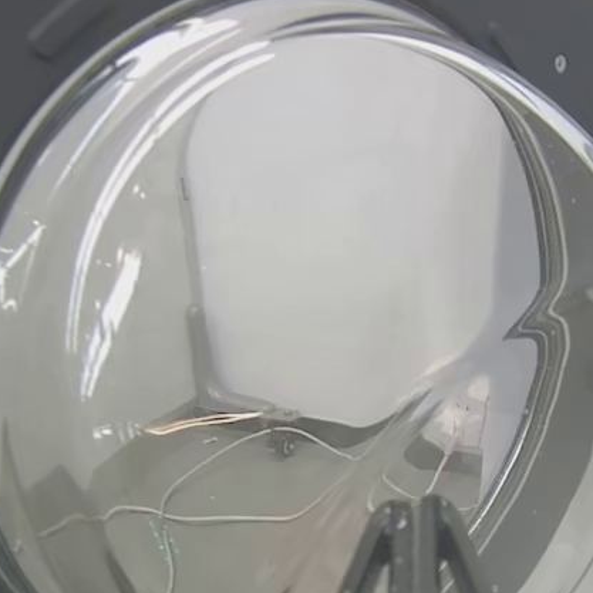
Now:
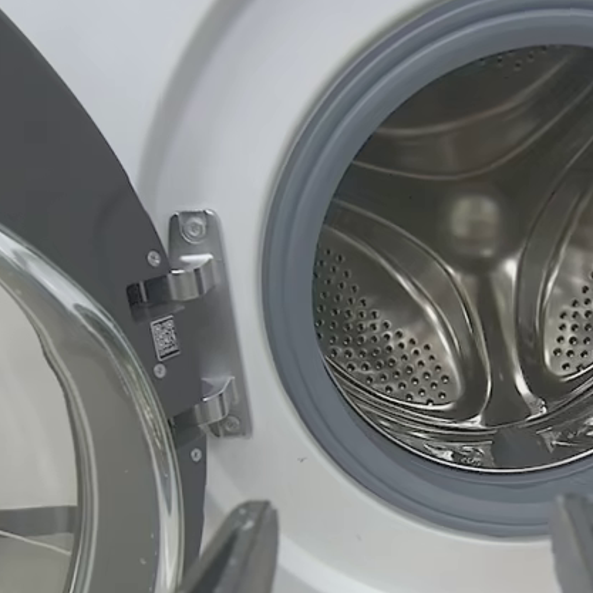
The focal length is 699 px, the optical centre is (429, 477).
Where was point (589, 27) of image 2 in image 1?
out of view
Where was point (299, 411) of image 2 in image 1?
out of view
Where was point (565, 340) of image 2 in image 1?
out of view
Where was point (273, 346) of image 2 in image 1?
out of view
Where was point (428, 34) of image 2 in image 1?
out of view
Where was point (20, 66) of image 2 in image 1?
out of view
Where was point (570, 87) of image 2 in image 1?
out of view
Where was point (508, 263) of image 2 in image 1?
out of view
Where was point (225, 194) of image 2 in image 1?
out of view
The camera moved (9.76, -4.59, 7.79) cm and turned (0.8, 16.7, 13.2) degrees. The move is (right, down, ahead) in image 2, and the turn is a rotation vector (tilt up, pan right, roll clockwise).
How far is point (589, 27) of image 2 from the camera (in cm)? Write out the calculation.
In image 1: out of view, so can't triangulate
Estimated depth ≈ 36.1 cm
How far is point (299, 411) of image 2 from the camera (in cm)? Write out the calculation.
In image 1: out of view, so can't triangulate
Estimated depth ≈ 46.2 cm
